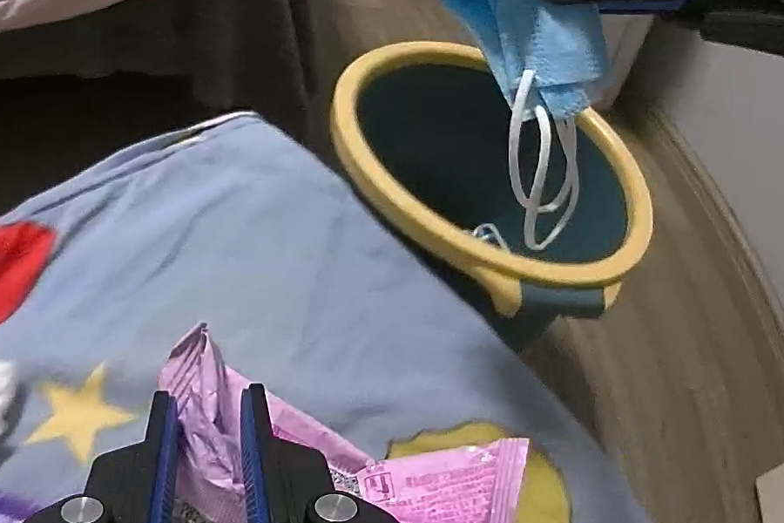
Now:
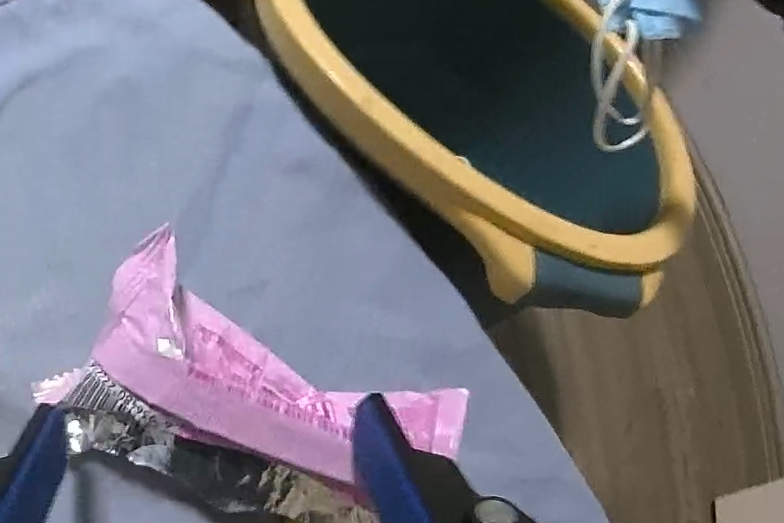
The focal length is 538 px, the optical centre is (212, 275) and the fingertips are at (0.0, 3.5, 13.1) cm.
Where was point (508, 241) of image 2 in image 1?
[503, 279]
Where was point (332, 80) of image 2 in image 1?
[379, 187]
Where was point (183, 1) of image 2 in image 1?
[288, 146]
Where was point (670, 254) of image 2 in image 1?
[628, 269]
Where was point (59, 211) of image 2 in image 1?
[240, 288]
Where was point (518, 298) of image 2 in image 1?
[515, 313]
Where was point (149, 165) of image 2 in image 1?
[287, 257]
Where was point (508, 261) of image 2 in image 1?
[505, 292]
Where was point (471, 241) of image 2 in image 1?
[483, 284]
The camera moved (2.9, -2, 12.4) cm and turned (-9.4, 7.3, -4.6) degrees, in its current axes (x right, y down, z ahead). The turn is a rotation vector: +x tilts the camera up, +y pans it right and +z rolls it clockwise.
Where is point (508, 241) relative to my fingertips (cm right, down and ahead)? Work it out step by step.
Same point in image 1: (503, 279)
Lens distortion: too large to triangulate
Estimated depth ~ 16.0 cm
Right of the camera ~ 9.9 cm
Down from the camera ~ -1.2 cm
Offset = (right, down, depth) - fingertips = (9.9, -1.2, 16.0) - (0.0, 3.5, 13.1) = (9.9, -4.7, 2.9) cm
Would the fingertips close on that exact spot? no
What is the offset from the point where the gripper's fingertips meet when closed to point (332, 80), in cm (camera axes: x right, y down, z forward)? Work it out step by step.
Same point in image 1: (379, 187)
Lens distortion: too large to triangulate
Estimated depth ~ 17.3 cm
Right of the camera ~ 4.1 cm
Down from the camera ~ -6.7 cm
Offset = (right, down, depth) - fingertips = (4.1, -6.7, 17.3) - (0.0, 3.5, 13.1) = (4.1, -10.2, 4.2) cm
Would the fingertips close on that exact spot? no
